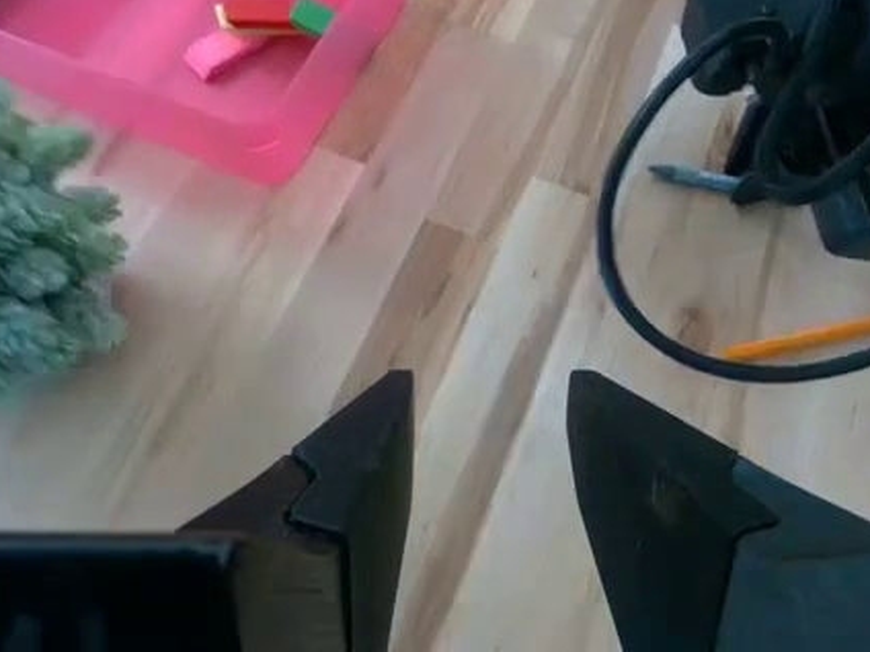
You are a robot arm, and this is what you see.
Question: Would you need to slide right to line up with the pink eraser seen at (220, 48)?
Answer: No.

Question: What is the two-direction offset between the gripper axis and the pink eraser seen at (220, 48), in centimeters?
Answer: left: 14.5 / up: 5.6

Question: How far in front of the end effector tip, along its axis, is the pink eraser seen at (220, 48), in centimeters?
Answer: 32.8

